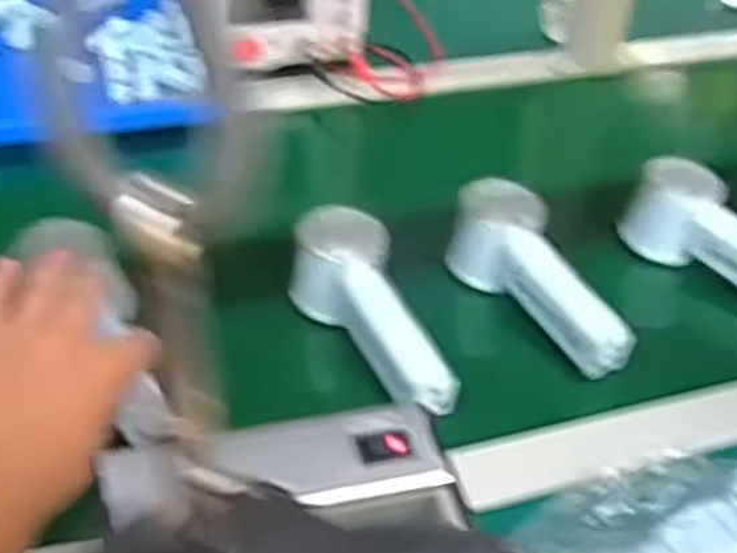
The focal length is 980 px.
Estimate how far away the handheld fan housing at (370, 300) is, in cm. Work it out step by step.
Opposite edges: (332, 205), (435, 417)
True span ≈ 14.3 cm
Span in pixels = √((435 − 332)² + (417 − 205)²) = 236 px
Distance = focal length × true span ÷ span in pixels = 980 × 14.3 ÷ 236 = 59.4 cm
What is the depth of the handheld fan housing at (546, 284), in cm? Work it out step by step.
Opposite edges: (457, 206), (635, 344)
True span ≈ 14.6 cm
Span in pixels = √((635 − 457)² + (344 − 206)²) = 225 px
Distance = focal length × true span ÷ span in pixels = 980 × 14.6 ÷ 225 = 63.6 cm
